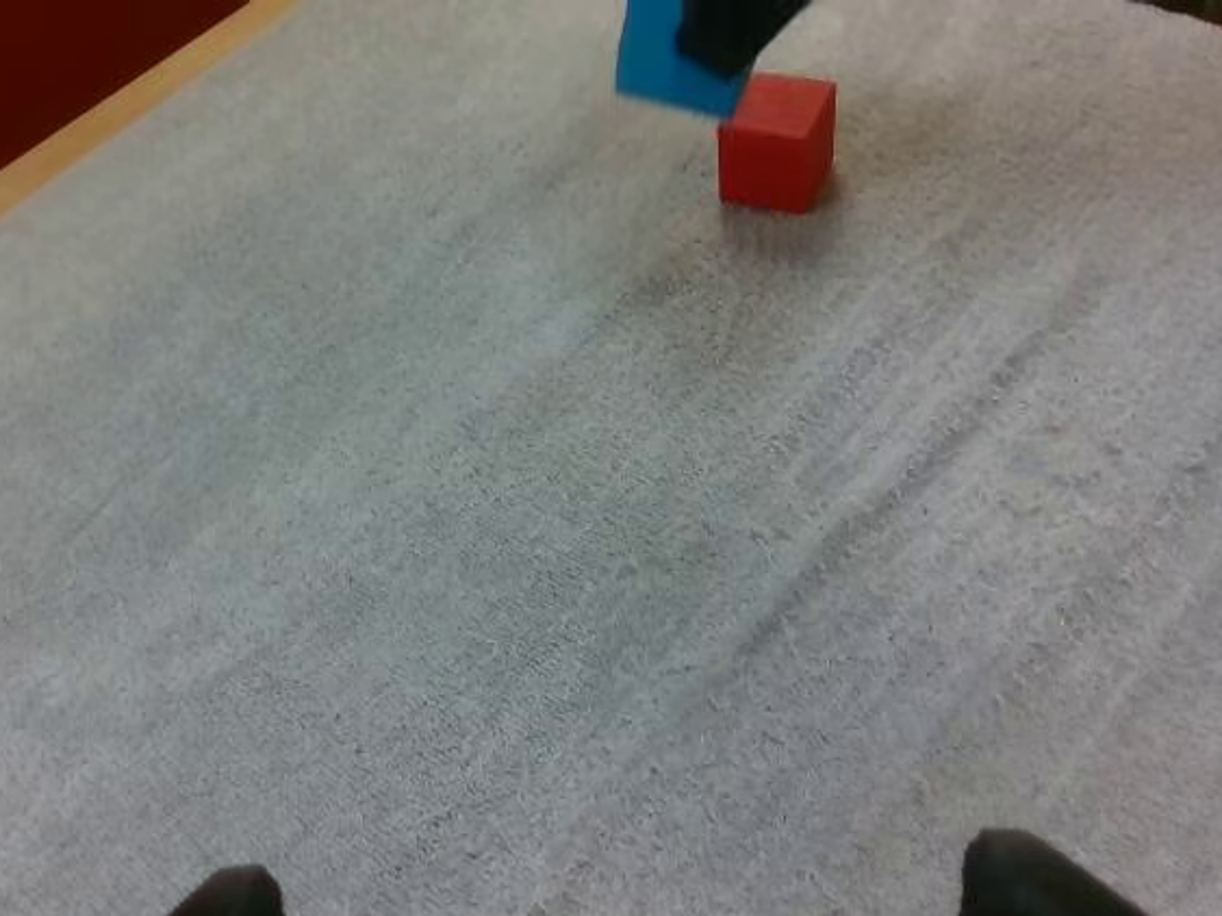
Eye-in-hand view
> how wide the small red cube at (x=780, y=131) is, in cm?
5.0
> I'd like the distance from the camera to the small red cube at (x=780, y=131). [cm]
54.5
